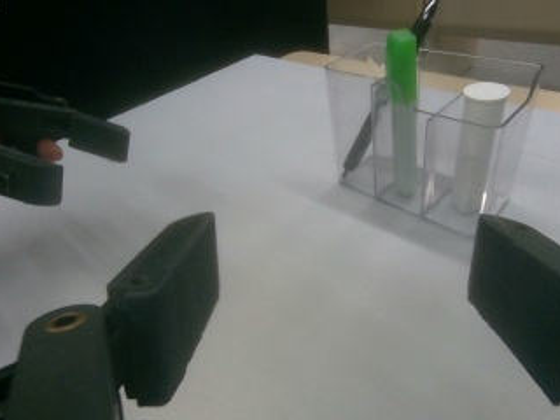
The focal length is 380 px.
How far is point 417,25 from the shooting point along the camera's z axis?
25.5cm

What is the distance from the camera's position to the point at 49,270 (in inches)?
12.12

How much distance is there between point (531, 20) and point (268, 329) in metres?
1.574

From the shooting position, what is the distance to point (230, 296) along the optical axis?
0.254 m

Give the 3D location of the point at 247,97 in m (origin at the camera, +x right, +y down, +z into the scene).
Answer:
(-0.042, -0.150, 0.508)

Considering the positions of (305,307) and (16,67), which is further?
(16,67)

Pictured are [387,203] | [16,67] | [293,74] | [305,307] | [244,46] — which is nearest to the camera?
[305,307]

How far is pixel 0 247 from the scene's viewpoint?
34.2cm

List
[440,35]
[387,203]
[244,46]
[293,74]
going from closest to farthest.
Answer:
[387,203] < [293,74] < [244,46] < [440,35]

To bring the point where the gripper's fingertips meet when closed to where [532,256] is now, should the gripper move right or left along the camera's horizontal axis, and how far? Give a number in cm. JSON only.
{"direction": "right", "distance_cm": 3.4}

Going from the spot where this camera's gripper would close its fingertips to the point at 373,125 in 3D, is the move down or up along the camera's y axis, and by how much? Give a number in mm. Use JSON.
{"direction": "up", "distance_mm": 66}

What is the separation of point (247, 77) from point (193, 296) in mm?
529

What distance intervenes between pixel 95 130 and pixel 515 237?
0.266 meters

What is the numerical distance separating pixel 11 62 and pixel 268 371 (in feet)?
3.540

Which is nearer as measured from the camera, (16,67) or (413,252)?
(413,252)

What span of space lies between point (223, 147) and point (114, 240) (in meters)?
0.149

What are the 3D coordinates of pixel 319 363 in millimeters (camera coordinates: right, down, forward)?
(22, 83, 206)

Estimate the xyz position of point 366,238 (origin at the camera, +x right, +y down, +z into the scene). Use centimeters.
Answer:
(6.3, 2.1, 27.2)

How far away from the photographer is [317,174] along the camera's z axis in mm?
345

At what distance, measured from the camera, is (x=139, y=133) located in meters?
0.474

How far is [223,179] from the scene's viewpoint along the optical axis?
0.365m

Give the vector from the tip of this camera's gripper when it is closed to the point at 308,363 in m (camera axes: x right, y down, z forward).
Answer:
(-0.001, 0.077, 0.096)

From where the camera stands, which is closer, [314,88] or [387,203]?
[387,203]

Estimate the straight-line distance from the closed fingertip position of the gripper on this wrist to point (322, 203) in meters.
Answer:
0.201

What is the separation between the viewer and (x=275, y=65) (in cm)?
58.7

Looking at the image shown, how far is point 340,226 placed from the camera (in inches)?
11.29

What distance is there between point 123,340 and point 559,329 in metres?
0.079
